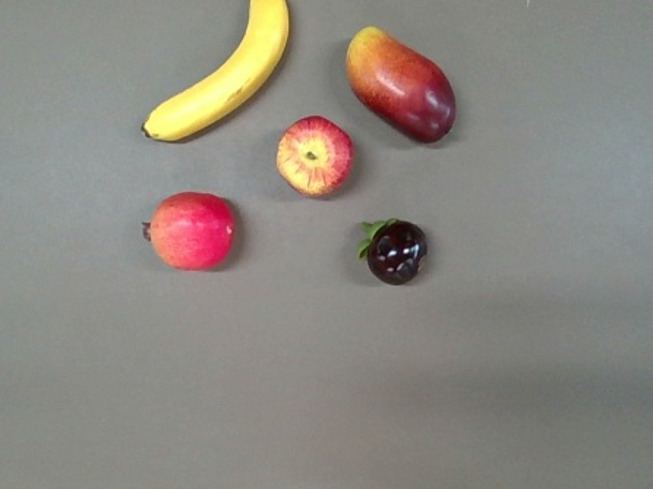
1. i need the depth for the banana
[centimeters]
~53.2 cm
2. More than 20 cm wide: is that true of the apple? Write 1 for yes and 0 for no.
0
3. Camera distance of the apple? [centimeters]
~50.3 cm
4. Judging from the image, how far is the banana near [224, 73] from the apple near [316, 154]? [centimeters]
~12.5 cm
